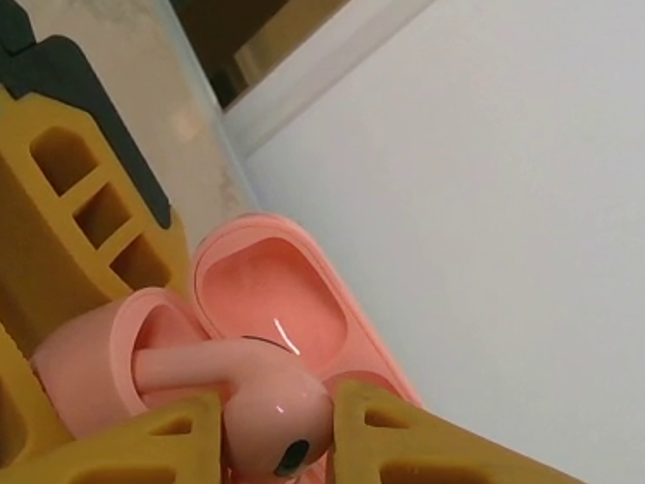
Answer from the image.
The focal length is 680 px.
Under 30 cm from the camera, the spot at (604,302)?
no

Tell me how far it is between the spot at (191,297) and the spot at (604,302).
54.6 cm

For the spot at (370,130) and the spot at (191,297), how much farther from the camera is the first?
59.7 cm

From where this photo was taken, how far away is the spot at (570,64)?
58.3 cm

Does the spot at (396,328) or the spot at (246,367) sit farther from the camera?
the spot at (396,328)

